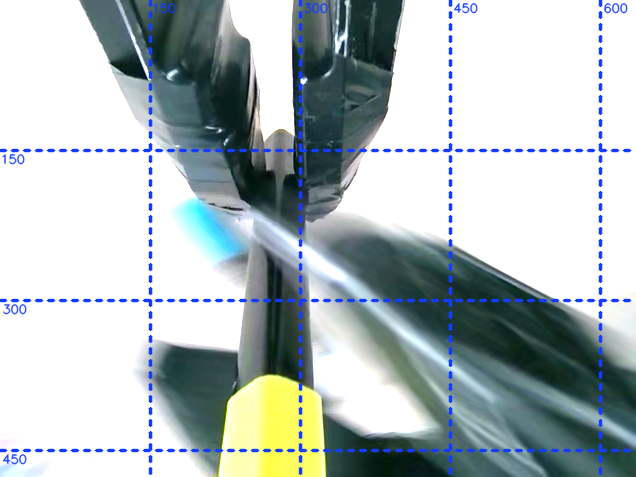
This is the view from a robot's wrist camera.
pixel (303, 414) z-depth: 2.1 inches
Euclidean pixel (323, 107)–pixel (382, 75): 0.4 inches
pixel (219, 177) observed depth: 2.7 inches
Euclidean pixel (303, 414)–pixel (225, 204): 1.7 inches
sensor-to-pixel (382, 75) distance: 2.3 inches
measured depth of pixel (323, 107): 2.3 inches
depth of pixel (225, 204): 3.1 inches
